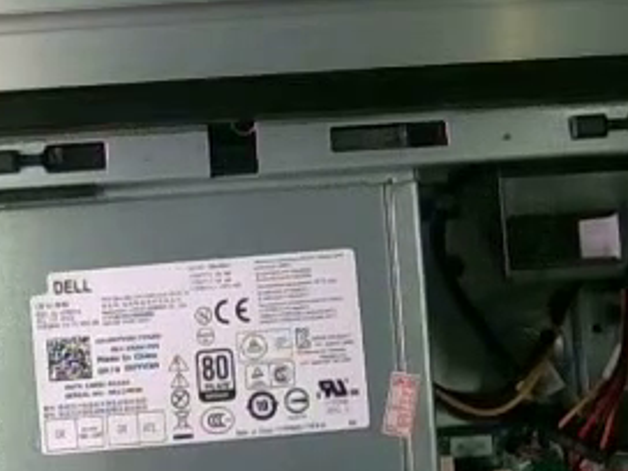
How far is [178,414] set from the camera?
0.212 metres

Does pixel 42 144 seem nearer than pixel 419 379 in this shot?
Yes

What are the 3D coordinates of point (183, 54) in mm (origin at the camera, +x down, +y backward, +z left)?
(-75, -378, 55)

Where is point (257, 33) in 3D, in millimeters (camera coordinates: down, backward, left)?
(-84, -383, 24)

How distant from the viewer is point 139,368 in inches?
8.32

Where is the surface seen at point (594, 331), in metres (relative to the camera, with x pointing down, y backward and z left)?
(0.038, -0.374, -0.108)

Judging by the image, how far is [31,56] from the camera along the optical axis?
0.368 m

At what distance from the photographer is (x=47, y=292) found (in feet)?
0.684

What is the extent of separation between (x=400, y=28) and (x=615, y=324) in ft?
0.482

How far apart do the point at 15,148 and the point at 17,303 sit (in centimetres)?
3.6

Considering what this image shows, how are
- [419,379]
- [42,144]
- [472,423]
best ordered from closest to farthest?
[42,144]
[419,379]
[472,423]

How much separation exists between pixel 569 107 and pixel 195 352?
4.08 inches

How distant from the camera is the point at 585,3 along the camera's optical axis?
1.331 ft

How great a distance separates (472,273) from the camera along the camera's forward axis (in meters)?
0.381

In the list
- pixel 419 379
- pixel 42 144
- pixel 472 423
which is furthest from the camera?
pixel 472 423

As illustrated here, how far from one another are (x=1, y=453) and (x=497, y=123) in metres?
0.138

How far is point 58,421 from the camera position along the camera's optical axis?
0.682ft

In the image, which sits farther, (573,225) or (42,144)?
(573,225)

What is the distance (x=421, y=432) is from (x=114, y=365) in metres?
0.074

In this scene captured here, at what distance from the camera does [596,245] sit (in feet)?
0.766

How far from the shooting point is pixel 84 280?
21.0 centimetres

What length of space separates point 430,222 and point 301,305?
0.171 metres
